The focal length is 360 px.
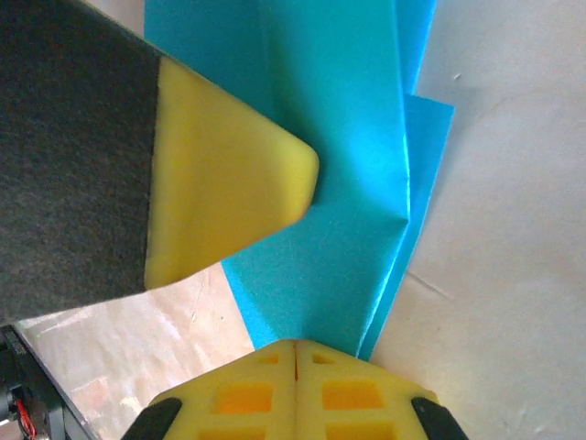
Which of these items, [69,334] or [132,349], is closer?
[132,349]

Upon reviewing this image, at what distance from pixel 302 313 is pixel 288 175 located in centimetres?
3.8

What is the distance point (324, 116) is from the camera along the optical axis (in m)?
0.077

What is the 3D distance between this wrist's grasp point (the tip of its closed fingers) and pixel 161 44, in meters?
0.102

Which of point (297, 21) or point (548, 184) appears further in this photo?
point (297, 21)

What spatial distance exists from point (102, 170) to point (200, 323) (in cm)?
8.6

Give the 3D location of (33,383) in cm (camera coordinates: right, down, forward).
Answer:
(-20.4, 12.5, 28.0)

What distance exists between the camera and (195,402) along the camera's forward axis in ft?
0.206

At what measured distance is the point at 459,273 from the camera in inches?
2.60

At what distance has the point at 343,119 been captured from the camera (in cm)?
7.5

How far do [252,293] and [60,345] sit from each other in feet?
0.692

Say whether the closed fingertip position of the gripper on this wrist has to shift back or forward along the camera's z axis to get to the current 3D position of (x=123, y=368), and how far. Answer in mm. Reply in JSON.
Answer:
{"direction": "forward", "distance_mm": 84}

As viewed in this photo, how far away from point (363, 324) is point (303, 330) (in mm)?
18

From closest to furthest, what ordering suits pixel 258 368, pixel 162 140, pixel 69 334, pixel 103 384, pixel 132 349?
1. pixel 162 140
2. pixel 258 368
3. pixel 132 349
4. pixel 103 384
5. pixel 69 334

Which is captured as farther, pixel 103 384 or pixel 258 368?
pixel 103 384

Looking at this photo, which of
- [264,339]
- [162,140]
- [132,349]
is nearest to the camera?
[162,140]

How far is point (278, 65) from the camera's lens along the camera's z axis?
0.083 meters

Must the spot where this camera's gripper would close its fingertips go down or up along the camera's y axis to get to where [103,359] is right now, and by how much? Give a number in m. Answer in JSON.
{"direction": "down", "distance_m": 0.038}

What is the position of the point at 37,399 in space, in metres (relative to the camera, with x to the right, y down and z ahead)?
(-0.197, 0.135, 0.276)

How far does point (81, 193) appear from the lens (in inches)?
1.98

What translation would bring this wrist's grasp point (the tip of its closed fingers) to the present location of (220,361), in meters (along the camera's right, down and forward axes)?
(-0.025, 0.011, 0.027)

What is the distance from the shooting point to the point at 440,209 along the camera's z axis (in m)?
0.066

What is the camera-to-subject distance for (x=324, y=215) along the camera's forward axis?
82 millimetres

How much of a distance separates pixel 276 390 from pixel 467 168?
0.173 feet

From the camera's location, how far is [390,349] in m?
0.078

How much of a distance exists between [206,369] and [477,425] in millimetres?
90

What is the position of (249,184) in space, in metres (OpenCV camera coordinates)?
(-0.008, -0.007, 0.064)
